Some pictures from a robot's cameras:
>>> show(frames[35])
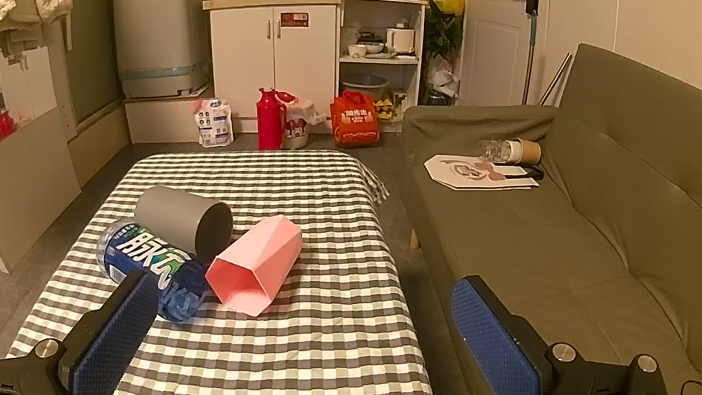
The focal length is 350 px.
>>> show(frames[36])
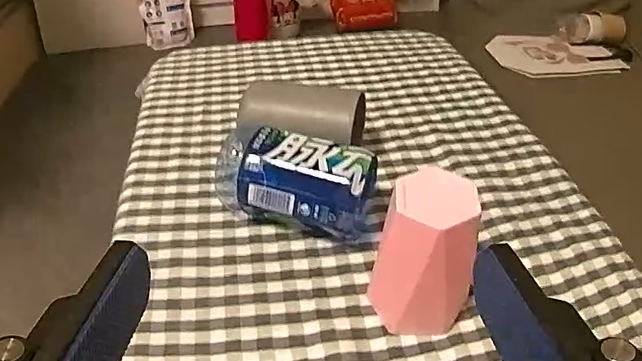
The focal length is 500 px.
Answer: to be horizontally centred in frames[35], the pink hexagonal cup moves right.
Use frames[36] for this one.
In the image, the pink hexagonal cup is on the right.
